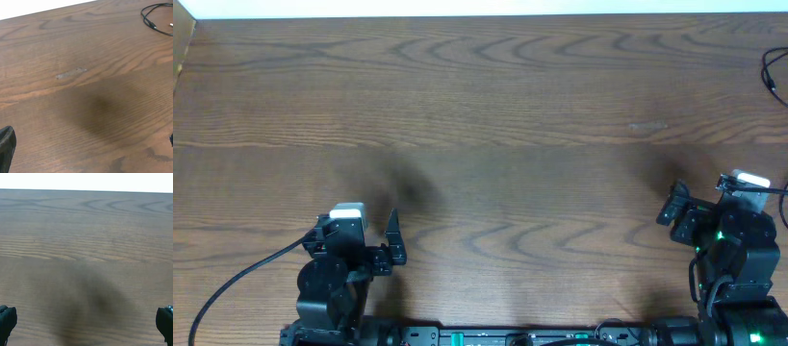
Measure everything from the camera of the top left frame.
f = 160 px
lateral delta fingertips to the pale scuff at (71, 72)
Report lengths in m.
Left 0.052m
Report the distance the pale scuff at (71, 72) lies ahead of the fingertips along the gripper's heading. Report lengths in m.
Approximately 0.313m
